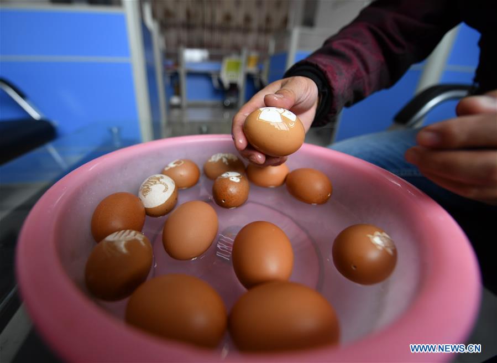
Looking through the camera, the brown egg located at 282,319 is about 148 millimetres away.
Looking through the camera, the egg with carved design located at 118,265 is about 180 millimetres away.
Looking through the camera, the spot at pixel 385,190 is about 242 millimetres away.
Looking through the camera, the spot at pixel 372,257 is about 197 millimetres away.
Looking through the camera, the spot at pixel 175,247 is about 219 millimetres away.
